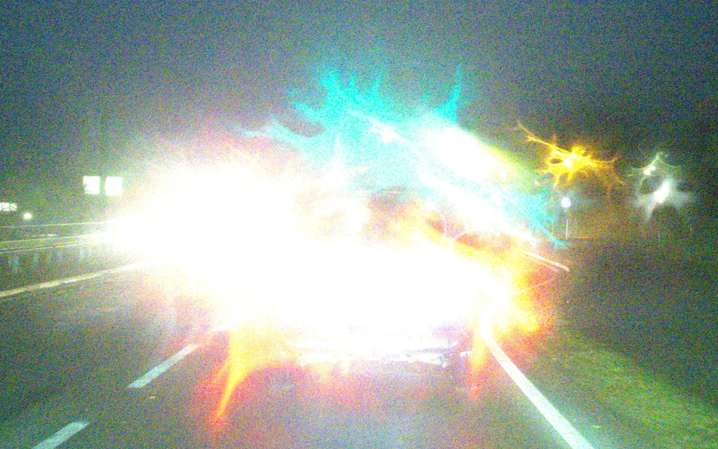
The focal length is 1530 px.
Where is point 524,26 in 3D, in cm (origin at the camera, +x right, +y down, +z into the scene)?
(845, -1002, 7781)

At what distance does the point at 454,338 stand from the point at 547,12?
67.6m

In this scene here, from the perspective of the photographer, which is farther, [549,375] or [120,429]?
[549,375]

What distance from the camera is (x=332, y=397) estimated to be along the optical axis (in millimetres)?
12050

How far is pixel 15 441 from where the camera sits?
32.5 feet

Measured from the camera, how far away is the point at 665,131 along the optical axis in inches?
2698

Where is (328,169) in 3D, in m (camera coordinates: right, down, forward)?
(-0.23, -0.42, 11.74)

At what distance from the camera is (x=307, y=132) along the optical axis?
38.6 ft

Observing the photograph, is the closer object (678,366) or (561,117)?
(678,366)

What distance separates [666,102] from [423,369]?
58.5m

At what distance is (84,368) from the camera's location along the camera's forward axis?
14703 mm

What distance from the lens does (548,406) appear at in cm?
1207

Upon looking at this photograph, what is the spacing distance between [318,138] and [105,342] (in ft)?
20.6

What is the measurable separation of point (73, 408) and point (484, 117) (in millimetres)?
68092

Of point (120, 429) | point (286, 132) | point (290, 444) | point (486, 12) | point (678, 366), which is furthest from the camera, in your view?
point (486, 12)

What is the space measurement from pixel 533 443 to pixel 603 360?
3.81 meters

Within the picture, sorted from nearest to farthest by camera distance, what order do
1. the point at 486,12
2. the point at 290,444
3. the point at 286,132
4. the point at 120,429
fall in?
the point at 290,444 < the point at 120,429 < the point at 286,132 < the point at 486,12

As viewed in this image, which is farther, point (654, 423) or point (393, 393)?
point (393, 393)

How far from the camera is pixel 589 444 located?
33.1 feet

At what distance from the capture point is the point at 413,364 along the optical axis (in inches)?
465

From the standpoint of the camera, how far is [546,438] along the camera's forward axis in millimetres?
10508

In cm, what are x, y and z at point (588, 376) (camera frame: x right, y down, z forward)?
(196, 129, 1303)

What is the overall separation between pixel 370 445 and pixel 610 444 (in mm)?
2316
